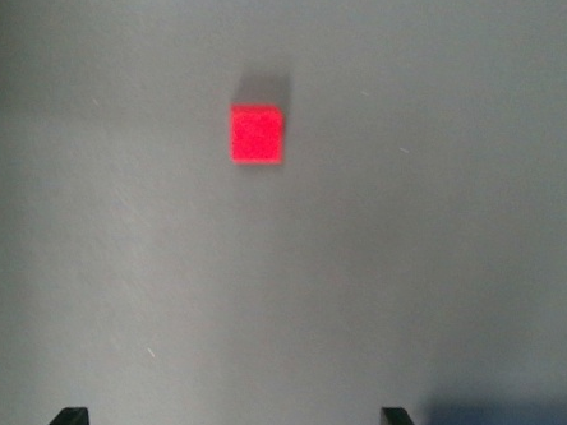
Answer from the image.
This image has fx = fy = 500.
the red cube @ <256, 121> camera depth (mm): 359
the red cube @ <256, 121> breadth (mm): 37
